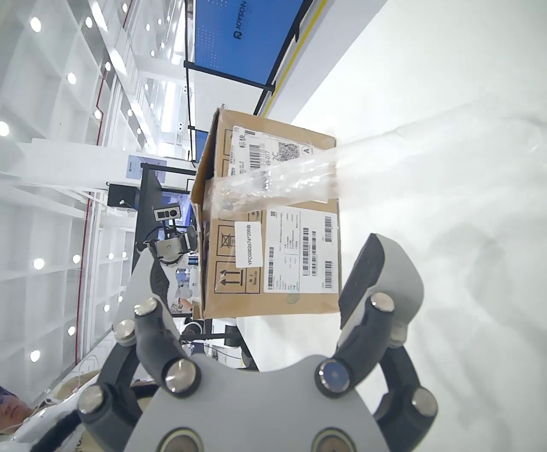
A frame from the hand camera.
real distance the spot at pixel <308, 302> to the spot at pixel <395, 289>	17.6 cm
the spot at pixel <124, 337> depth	7.4 cm
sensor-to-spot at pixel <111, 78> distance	440.5 cm
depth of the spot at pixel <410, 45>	17.7 cm
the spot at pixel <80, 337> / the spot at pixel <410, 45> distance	628.2 cm
